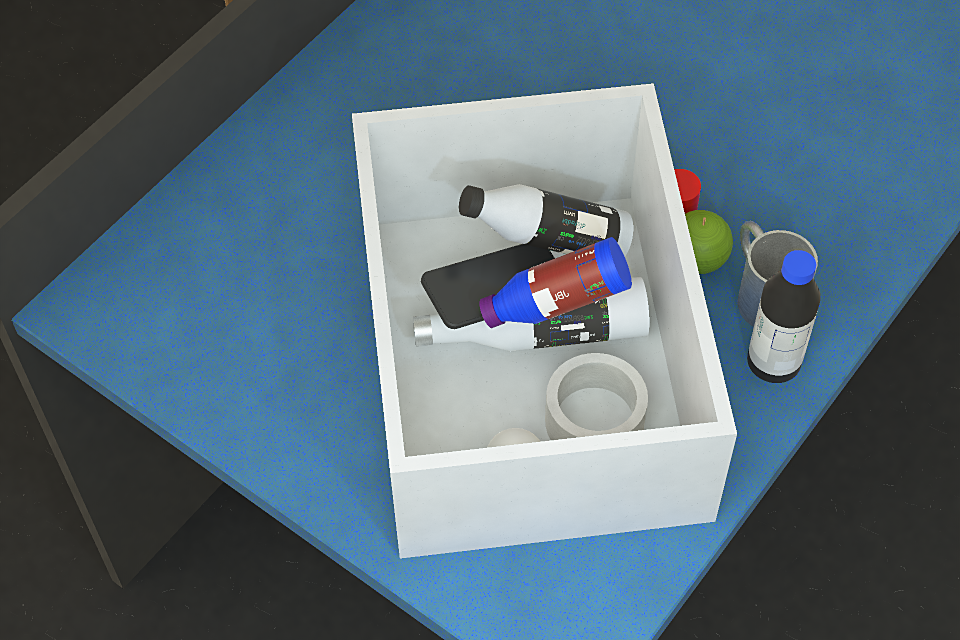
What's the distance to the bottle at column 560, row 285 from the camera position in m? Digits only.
1.54
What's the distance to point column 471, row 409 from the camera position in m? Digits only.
1.65
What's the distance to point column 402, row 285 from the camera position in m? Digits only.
1.73
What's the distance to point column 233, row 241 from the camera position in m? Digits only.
1.76
